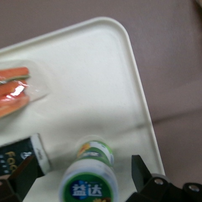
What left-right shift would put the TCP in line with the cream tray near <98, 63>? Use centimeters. 1.3cm to the right.
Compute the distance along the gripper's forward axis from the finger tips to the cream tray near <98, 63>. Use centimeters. Approximately 7.5cm.
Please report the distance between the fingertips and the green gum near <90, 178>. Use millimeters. Approximately 23mm.
